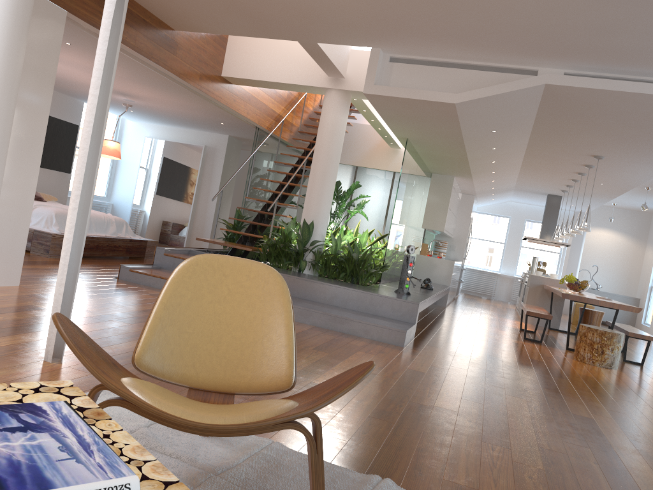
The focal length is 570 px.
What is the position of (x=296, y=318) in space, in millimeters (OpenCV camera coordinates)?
(-284, 700, 5425)

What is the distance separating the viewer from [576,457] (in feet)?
9.49

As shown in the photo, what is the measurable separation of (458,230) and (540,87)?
24.2ft

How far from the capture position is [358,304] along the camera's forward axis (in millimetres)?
5865

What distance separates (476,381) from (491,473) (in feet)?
6.01

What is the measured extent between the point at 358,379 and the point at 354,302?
4.28 m

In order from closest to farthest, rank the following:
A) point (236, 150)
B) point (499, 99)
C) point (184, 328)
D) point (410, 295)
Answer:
point (184, 328) < point (499, 99) < point (410, 295) < point (236, 150)

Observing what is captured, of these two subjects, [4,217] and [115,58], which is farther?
[4,217]

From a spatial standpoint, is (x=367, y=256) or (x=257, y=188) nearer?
(x=367, y=256)

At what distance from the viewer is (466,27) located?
4500 millimetres

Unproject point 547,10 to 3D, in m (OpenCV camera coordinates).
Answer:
(1.55, -1.64, 3.96)

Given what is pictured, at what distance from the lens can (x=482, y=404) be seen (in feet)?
11.9

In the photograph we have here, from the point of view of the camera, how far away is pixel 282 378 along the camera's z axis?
1.95 metres

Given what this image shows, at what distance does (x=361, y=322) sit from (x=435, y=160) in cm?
408

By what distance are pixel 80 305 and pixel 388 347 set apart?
2.56 meters

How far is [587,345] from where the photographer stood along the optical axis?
625 centimetres

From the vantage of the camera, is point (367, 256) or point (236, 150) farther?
point (236, 150)

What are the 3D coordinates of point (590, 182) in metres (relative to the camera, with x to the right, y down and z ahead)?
(4.42, -1.04, 9.47)

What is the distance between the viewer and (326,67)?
631cm

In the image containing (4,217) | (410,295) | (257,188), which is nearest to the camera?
(4,217)

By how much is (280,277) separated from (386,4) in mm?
3021

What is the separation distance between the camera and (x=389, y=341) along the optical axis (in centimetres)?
517

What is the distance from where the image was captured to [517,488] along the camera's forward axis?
2.34 metres
